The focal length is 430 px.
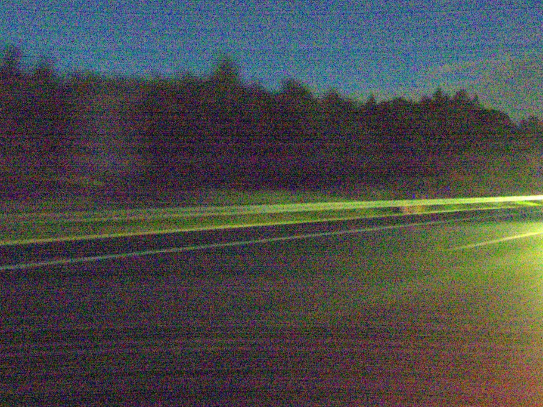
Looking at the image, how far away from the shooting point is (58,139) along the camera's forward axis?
2480cm

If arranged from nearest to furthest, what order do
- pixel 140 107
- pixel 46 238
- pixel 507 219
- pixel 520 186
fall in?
pixel 46 238 < pixel 507 219 < pixel 140 107 < pixel 520 186

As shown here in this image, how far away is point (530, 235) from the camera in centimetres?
1320

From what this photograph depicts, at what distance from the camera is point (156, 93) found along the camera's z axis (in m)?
28.6

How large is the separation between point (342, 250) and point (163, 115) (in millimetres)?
20142

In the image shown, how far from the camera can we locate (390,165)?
42.6m

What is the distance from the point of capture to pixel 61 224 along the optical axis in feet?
38.6

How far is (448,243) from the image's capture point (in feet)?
37.2

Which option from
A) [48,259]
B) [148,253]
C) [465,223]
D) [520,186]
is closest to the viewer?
[48,259]

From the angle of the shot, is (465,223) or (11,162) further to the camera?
(11,162)

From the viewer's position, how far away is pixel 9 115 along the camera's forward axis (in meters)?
23.6

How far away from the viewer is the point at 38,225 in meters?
11.3

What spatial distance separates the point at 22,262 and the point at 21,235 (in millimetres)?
3499

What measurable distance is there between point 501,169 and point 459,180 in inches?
439

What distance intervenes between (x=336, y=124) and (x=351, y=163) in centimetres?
648

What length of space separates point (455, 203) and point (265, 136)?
568 inches

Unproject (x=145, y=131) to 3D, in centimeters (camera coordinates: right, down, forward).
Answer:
(-778, -424, 2584)

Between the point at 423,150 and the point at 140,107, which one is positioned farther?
the point at 423,150

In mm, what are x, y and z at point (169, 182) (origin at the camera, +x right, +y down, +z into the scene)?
(-5618, -1110, 23178)

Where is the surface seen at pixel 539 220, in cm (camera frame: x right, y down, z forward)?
(1145, 69, 1885)

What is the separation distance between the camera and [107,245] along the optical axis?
32.8 feet

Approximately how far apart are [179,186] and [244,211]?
914 cm

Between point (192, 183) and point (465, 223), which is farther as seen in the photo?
point (192, 183)
